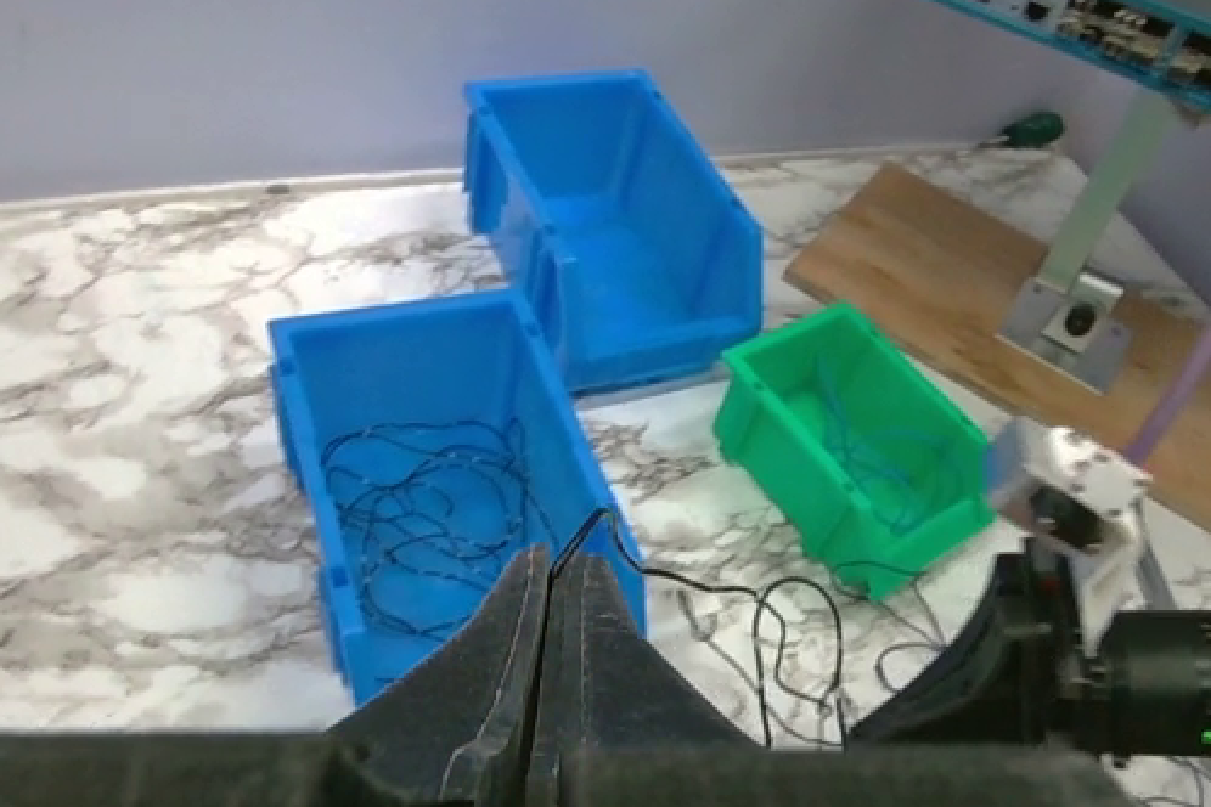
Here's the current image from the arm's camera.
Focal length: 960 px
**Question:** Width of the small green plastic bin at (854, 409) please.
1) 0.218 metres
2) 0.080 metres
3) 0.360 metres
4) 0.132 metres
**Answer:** 4) 0.132 metres

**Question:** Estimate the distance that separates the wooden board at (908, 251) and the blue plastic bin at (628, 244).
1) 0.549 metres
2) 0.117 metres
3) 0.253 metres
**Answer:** 3) 0.253 metres

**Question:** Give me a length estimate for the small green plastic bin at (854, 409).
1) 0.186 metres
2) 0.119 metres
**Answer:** 1) 0.186 metres

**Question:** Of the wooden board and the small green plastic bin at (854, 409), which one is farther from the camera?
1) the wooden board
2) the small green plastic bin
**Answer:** 1) the wooden board

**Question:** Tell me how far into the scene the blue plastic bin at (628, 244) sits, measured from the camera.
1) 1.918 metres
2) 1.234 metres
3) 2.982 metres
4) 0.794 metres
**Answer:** 4) 0.794 metres

